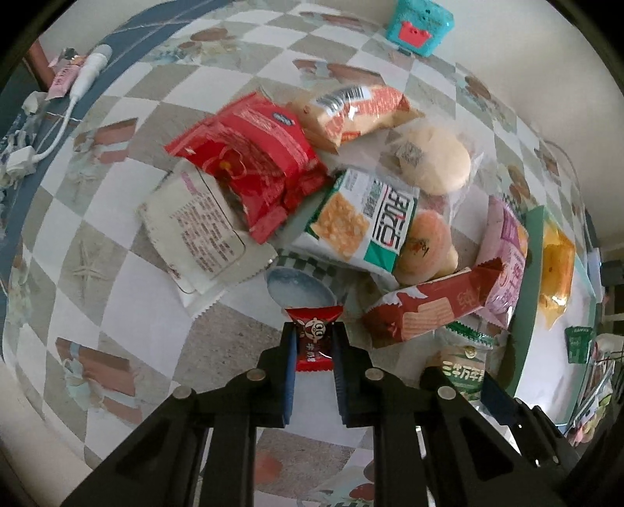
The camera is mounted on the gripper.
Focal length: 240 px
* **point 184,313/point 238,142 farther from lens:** point 184,313
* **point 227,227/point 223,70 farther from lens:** point 223,70
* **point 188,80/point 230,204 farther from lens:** point 188,80
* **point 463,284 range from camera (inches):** 4.3
